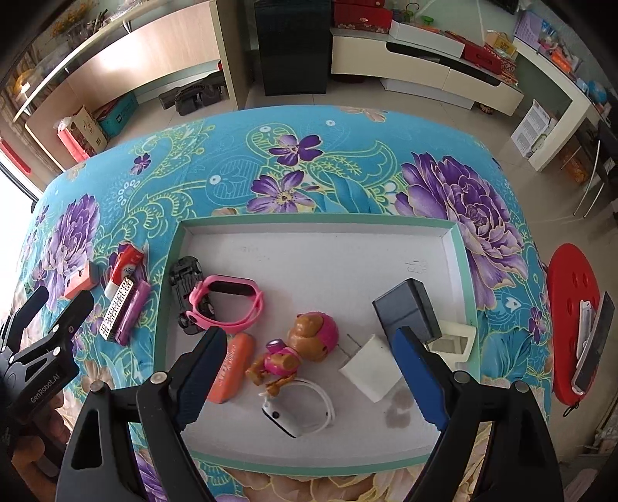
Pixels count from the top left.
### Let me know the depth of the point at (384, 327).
0.178 m

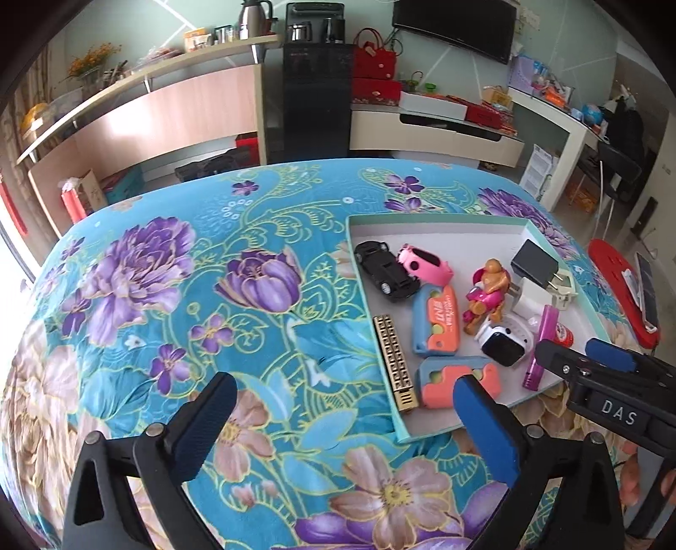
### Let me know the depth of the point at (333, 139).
1.131 m

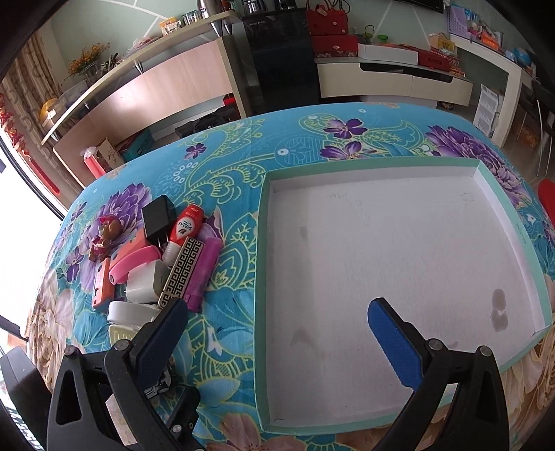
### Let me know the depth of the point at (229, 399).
0.130 m

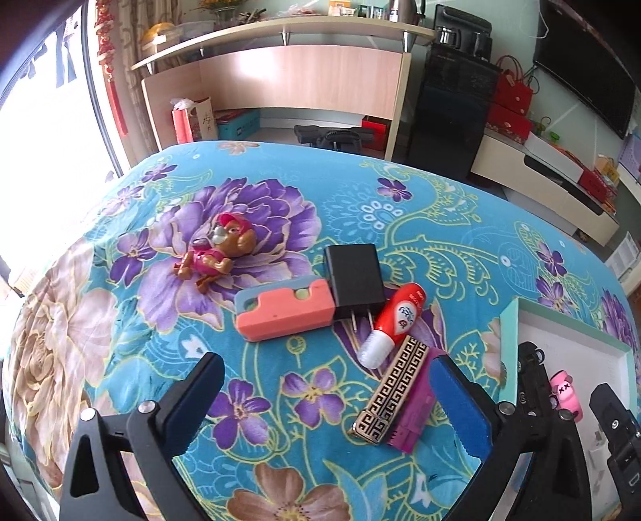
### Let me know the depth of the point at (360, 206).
0.256 m

